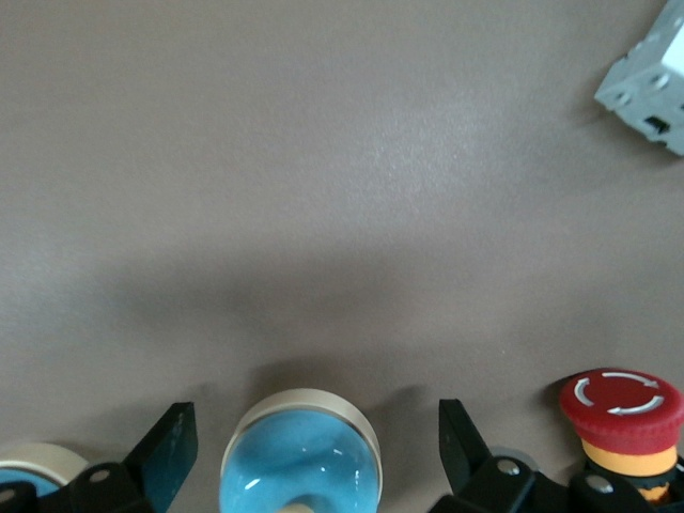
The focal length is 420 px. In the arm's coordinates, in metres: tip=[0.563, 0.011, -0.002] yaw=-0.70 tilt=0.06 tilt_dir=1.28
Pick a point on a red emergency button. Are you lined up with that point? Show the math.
Red emergency button: pixel (627, 412)
Going straight down, the gripper lands at: (317, 408)
Error right in the image ~ 0.107 m
Error up in the image ~ 0.008 m
Image right, in the arm's axes = (cos(yaw), sin(yaw)) = (cos(-0.70), sin(-0.70)) = (0.765, -0.644)
Image up, in the arm's axes = (-sin(yaw), cos(yaw)) = (0.644, 0.765)
Move = error right * image right + error up * image up = 0.107 * (0.765, -0.644) + 0.008 * (0.644, 0.765) = (0.087, -0.063) m
Target = tip + move = (0.563, 0.011) + (0.087, -0.063) = (0.650, -0.052) m
Distance to move = sqrt(0.087**2 + (-0.063)**2) = 0.107 m
Lined up (within 0.02 m)? 0.107 >= 0.02, so no
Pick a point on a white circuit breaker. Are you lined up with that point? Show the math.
White circuit breaker: pixel (642, 88)
Going straight down, the gripper lands at: (317, 408)
Error right in the image ~ 0.113 m
Error up in the image ~ 0.116 m
Image right, in the arm's axes = (cos(yaw), sin(yaw)) = (cos(-0.70), sin(-0.70)) = (0.765, -0.644)
Image up, in the arm's axes = (-sin(yaw), cos(yaw)) = (0.644, 0.765)
Move = error right * image right + error up * image up = 0.113 * (0.765, -0.644) + 0.116 * (0.644, 0.765) = (0.161, 0.016) m
Target = tip + move = (0.563, 0.011) + (0.161, 0.016) = (0.724, 0.027) m
Distance to move = sqrt(0.161**2 + 0.016**2) = 0.162 m
Lined up (within 0.02 m)? 0.162 >= 0.02, so no
